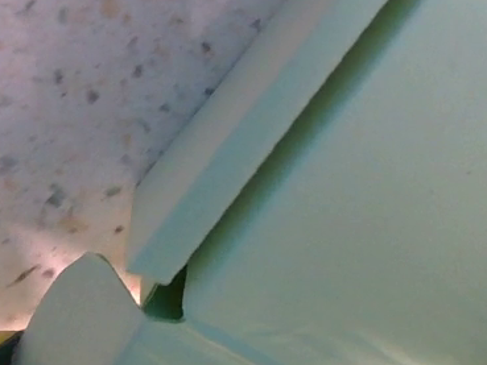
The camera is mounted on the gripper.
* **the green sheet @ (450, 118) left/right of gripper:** Right
